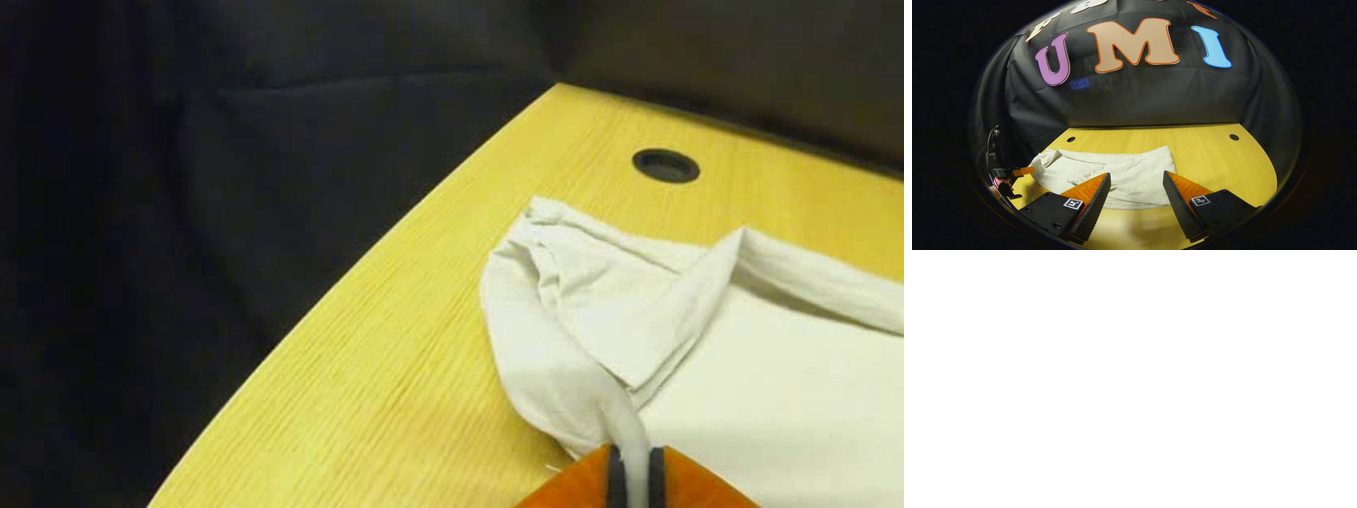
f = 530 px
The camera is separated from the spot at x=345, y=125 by 51.1 cm.
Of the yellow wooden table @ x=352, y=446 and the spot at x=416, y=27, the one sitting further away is the spot at x=416, y=27.
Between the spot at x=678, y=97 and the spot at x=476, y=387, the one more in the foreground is the spot at x=476, y=387.
